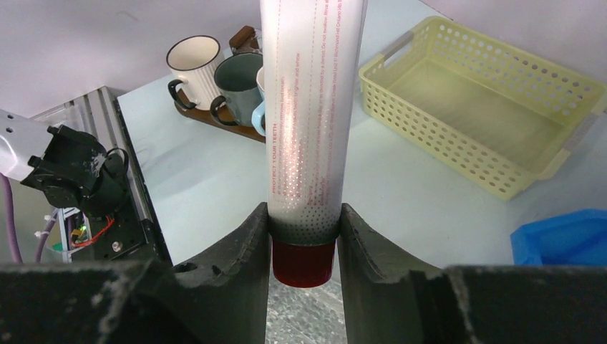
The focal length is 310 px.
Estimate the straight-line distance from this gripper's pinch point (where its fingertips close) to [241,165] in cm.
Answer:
38.0

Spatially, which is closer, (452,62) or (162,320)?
(162,320)

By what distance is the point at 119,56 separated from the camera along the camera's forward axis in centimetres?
63.8

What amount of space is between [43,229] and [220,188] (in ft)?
0.960

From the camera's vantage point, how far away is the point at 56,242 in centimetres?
47.2

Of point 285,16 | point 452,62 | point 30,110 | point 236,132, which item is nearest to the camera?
point 285,16

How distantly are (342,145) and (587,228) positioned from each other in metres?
0.351

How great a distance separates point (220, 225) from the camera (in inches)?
18.10

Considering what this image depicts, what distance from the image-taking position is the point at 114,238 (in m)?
0.455

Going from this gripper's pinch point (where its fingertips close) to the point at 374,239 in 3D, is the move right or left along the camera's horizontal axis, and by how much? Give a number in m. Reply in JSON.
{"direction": "right", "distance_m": 0.022}

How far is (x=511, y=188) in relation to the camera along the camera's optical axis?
0.403 m

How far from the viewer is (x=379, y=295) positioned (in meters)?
0.065

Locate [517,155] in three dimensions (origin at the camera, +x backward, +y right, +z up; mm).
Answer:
(-467, 325, 27)

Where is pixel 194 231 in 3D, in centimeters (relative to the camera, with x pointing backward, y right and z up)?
(-45.9, -16.7, -8.7)

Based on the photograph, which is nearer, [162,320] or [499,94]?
[162,320]

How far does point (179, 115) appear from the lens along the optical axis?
0.594m

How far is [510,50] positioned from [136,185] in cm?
64.7

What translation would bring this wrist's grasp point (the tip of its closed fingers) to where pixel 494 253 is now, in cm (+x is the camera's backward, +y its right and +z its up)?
(-24.6, 24.6, -8.7)

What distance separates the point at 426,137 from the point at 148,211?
44.8 centimetres

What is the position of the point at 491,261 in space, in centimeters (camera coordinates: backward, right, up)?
(-39.1, 23.8, -11.3)

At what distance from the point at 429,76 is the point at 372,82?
17.2cm

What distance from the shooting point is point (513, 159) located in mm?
465

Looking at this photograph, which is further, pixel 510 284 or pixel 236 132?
pixel 236 132

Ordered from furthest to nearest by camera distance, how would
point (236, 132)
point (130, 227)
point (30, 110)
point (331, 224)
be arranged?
point (30, 110), point (236, 132), point (130, 227), point (331, 224)

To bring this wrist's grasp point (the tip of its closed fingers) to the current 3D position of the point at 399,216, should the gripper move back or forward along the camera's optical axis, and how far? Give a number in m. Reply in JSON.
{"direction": "forward", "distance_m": 0.288}

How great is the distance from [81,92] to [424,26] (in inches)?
27.63

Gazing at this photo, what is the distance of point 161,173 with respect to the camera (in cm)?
52.5
